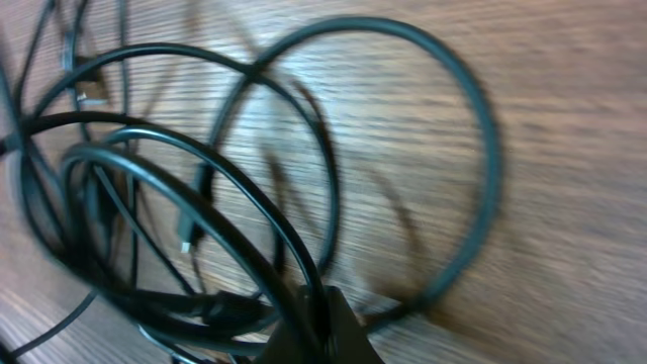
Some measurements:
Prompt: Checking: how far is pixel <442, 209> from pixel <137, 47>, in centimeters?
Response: 15.3 centimeters

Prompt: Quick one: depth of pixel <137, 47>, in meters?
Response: 0.154 meters

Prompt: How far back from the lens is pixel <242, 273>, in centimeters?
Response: 13.4 centimeters

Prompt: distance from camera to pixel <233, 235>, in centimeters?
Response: 6.5 centimeters

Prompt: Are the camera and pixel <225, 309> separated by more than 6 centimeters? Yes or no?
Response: yes

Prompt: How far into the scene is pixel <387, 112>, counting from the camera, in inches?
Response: 4.0 inches

